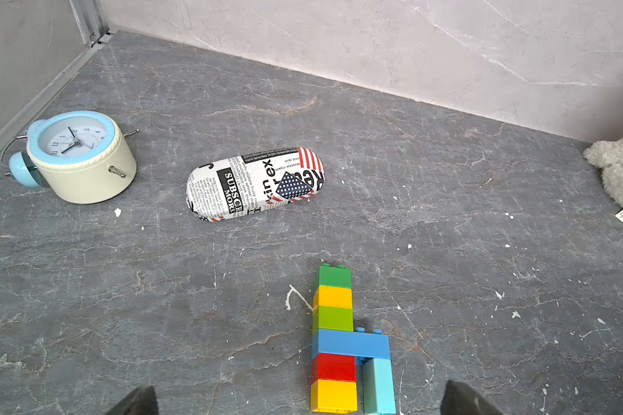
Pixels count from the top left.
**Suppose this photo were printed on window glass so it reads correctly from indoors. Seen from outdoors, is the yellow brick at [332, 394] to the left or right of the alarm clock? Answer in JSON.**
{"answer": "left"}

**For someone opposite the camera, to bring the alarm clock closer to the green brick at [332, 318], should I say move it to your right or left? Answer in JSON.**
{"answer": "left"}

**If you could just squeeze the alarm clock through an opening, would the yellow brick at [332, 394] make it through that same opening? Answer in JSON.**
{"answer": "yes"}

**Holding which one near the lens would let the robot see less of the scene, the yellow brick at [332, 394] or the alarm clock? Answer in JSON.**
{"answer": "the alarm clock"}

